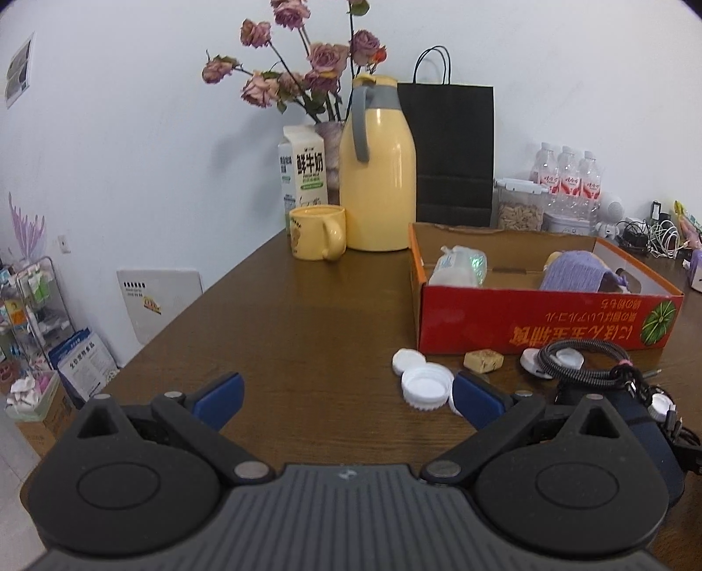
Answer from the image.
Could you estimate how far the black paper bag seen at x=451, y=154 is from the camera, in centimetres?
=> Roughly 60.8 cm.
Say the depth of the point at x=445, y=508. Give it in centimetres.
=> Roughly 4.8 cm.
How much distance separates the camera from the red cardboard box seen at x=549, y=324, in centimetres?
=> Roughly 26.0 cm.
